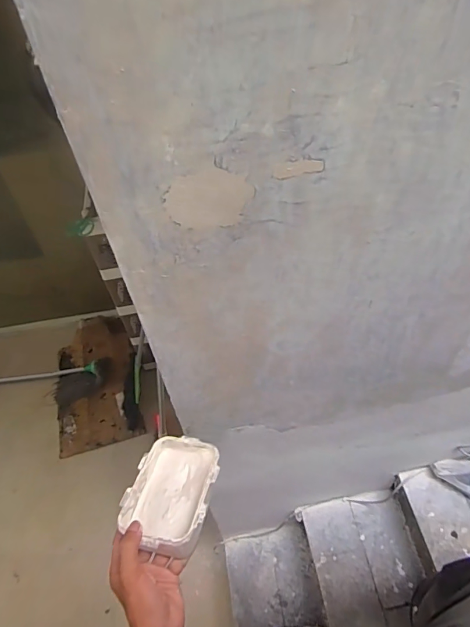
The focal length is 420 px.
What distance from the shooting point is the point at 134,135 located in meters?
0.367

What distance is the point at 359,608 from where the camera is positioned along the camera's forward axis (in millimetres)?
1148

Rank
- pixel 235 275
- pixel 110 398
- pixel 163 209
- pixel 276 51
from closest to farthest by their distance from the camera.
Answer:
pixel 276 51 → pixel 163 209 → pixel 235 275 → pixel 110 398

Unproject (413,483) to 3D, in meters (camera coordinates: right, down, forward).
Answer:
(0.519, 0.492, 1.215)

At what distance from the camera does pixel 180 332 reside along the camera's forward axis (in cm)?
58.6

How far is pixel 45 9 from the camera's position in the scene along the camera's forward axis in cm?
29.0

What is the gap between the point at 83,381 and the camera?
207.4 cm

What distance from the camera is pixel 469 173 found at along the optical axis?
456 millimetres

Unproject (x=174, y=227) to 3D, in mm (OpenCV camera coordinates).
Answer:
(-65, -93, 449)

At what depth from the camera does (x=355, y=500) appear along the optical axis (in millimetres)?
1319

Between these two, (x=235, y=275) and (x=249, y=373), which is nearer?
(x=235, y=275)

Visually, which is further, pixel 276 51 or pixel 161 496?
pixel 161 496

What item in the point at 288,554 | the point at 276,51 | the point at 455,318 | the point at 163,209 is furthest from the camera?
the point at 288,554

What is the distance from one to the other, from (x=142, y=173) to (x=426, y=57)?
0.272 meters

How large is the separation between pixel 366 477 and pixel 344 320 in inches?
33.84

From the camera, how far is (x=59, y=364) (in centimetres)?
216.6

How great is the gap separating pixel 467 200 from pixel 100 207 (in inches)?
16.28

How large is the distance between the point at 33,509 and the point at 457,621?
167.5cm

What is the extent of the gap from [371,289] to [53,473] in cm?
175.7

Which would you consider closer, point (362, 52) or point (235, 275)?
point (362, 52)

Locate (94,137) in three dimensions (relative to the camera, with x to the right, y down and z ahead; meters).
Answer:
(-0.121, -0.151, 0.357)

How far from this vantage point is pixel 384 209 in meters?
0.479

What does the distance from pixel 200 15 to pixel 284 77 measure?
8.3 cm
